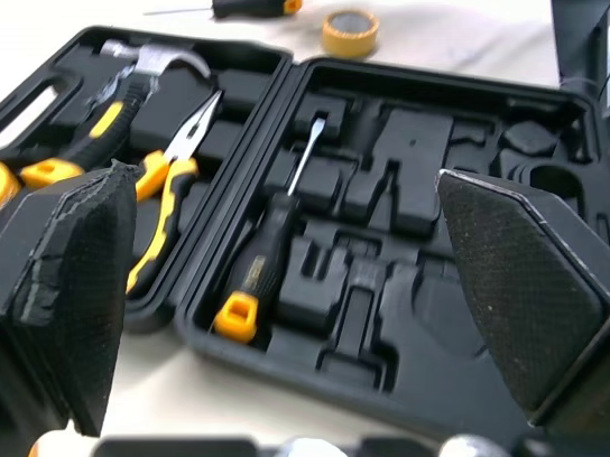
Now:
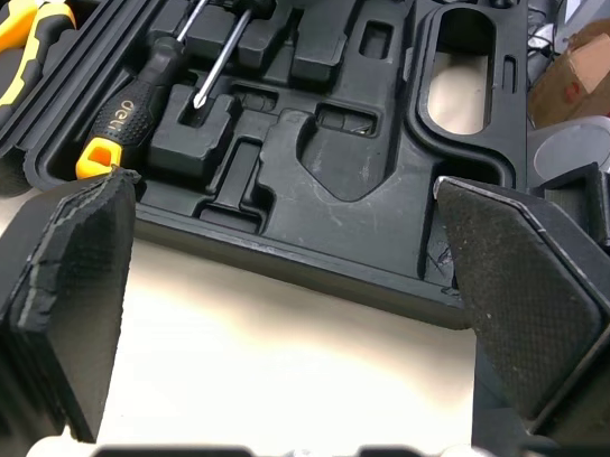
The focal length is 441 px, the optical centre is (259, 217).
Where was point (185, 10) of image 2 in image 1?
[293, 163]
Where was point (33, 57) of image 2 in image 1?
[170, 212]
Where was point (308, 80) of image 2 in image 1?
[411, 230]
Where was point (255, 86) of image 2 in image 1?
[358, 233]
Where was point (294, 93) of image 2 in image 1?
[395, 239]
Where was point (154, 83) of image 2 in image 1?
[277, 237]
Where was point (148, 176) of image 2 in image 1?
[274, 323]
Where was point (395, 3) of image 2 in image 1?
[477, 150]
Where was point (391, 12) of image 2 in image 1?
[475, 159]
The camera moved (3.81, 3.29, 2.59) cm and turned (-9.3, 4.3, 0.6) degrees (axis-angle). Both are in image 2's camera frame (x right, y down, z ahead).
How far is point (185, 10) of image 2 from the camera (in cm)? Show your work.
Match in image 1: (293, 163)
Lens distortion: small
Without the rotation = (293, 163) rotated by (9.3, -4.3, -0.6) degrees = (259, 88)
Shift in y = 88 - 10 = 78 px
Pixels from centre = 88 - 217 = -129 px
Depth = (focal length · move down - pixels from centre · move ahead) / shift = (441 · 3.29 - (-129) · 2.59) / 78 = (1450.89 - (-334.11)) / 78 = 1785 / 78 = 22.9 cm
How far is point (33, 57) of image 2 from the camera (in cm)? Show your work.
Match in image 1: (170, 212)
Lens distortion: small
Without the rotation = (170, 212) rotated by (9.3, -4.3, -0.6) degrees = (133, 140)
Shift in x = 133 - 33 = 100 px
Pixels from centre = 133 - 259 = -126 px
Depth = (focal length · move right - pixels from centre · move ahead) / shift = (441 · 3.81 - (-126) · 2.59) / 100 = (1680.21 - (-326.34)) / 100 = 2006.55 / 100 = 20.1 cm
